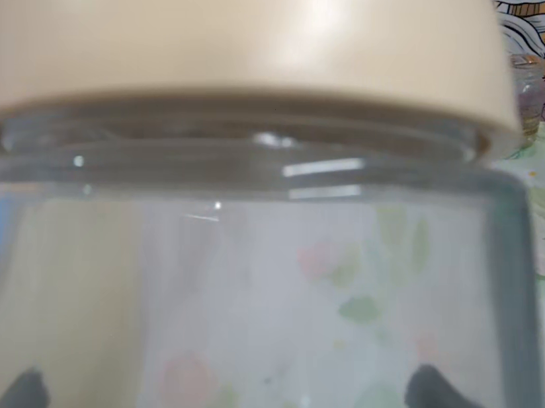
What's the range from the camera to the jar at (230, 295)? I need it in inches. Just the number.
2.1
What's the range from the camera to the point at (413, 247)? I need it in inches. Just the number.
2.2
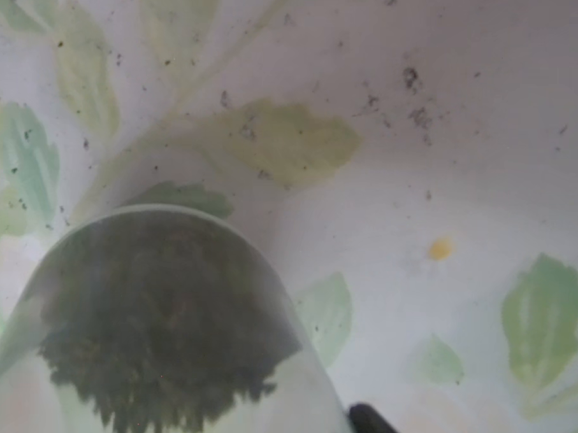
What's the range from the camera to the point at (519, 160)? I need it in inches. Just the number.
6.7
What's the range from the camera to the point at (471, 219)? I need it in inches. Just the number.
6.9
